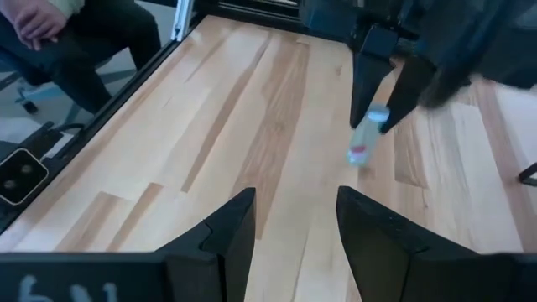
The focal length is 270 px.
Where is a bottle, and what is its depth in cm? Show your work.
Position in the image: (366, 134)
Endpoints: (355, 129), (377, 139)
Apparent size = sqrt((377 - 355)^2 + (139 - 129)^2) = 24 px
Real size ≈ 2.3 cm
Distance from the camera = focal length * real size / apparent size = 270 * 2.3 / 24 = 25.9 cm
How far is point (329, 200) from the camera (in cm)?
30.0
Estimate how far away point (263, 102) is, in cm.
39.1
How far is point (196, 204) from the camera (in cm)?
28.6
